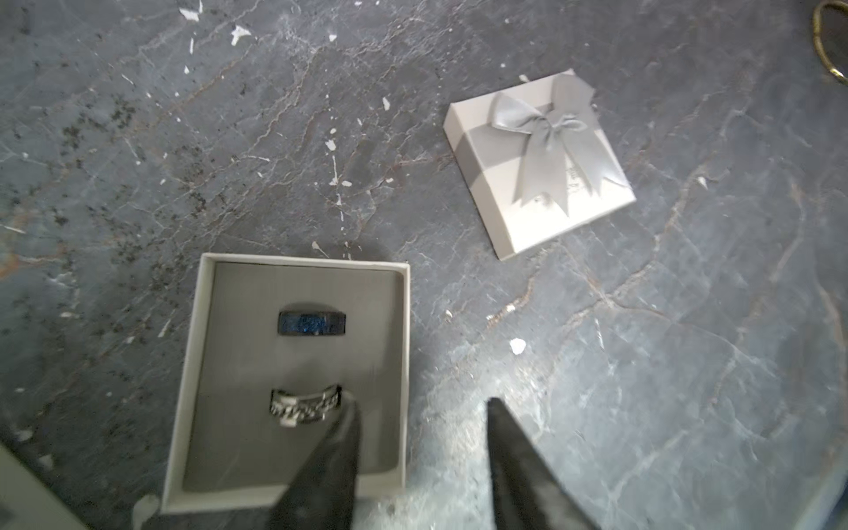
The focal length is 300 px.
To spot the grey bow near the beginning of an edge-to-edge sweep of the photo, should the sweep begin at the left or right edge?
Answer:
right
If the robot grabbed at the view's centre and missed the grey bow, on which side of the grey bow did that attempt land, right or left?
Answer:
left
